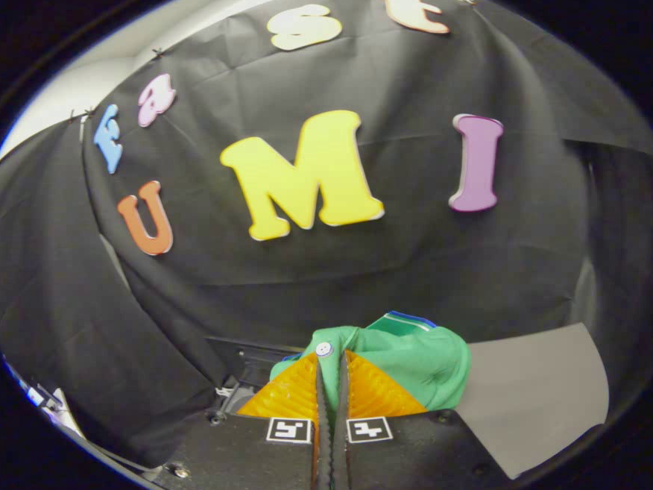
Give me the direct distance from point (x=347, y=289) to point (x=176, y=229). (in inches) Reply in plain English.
The segment joining point (x=347, y=289) and point (x=176, y=229) has a length of 24.1 inches.
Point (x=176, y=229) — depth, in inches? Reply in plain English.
Relative to the camera, point (x=176, y=229) sits at a depth of 27.6 inches.
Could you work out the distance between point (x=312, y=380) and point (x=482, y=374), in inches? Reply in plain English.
A straight line from point (x=312, y=380) to point (x=482, y=374) would be 25.6 inches long.
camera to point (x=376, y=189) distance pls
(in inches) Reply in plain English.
Relative to the camera, point (x=376, y=189) sits at a depth of 20.8 inches.
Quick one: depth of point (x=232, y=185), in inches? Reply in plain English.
Point (x=232, y=185) is at a depth of 23.2 inches.
